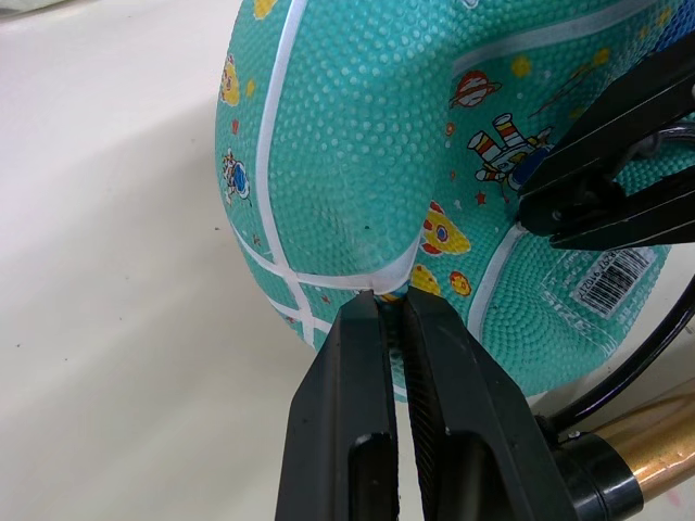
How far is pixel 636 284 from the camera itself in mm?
139

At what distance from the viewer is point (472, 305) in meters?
0.132

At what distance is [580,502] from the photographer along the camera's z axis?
0.149 meters

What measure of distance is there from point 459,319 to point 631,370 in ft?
0.536

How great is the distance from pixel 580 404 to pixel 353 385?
165 millimetres

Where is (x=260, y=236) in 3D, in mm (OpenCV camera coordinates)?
(-22, -6, 110)

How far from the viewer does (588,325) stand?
0.135m

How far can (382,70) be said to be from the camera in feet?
0.252

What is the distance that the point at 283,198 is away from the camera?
0.094 metres

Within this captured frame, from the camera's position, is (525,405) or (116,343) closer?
(525,405)

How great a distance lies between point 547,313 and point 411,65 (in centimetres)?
9.4

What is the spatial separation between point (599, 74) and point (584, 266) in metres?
0.060

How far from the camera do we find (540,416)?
18.5 centimetres

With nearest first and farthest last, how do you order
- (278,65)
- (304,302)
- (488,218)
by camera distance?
(278,65)
(304,302)
(488,218)

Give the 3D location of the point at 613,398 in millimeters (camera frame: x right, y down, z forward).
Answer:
(120, 62, 188)

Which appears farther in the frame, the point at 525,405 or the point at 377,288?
the point at 377,288

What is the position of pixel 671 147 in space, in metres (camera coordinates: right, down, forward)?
(0.108, -0.037, 0.139)

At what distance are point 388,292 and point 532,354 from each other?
66 mm

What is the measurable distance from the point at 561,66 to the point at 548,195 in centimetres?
3.9

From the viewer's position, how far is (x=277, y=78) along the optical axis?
86 mm

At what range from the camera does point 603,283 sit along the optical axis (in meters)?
0.141

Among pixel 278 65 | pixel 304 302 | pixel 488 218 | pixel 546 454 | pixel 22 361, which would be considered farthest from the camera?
pixel 22 361

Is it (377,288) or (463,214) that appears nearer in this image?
(377,288)
